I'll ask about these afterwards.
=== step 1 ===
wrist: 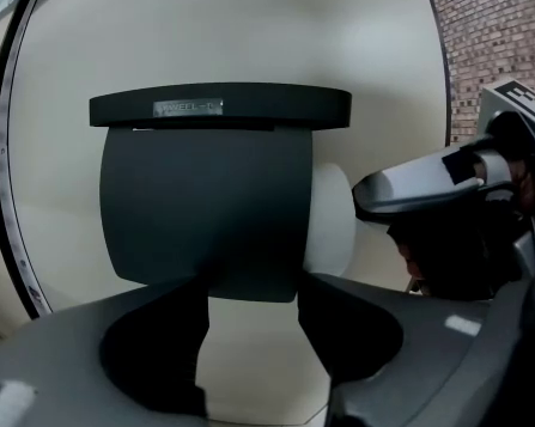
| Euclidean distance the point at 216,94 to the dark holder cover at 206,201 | 6 centimeters. |
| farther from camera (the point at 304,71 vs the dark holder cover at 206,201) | The point at 304,71. |
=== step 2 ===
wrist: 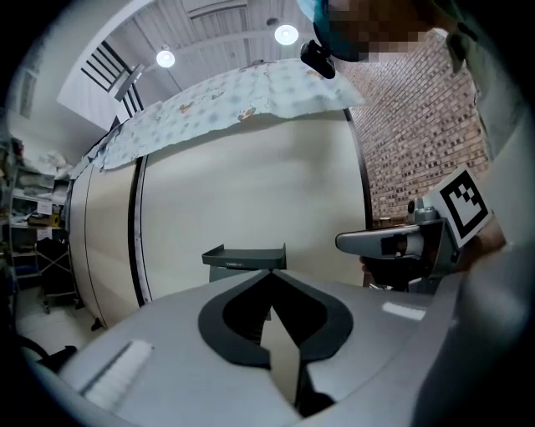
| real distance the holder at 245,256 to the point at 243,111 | 42 centimeters. |
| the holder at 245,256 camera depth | 24 centimeters. |
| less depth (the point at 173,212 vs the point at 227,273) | The point at 227,273. |
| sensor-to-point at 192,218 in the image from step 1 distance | 9 centimeters. |
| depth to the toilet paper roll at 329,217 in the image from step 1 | 11 centimeters. |
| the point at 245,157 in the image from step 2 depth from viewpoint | 36 centimeters. |
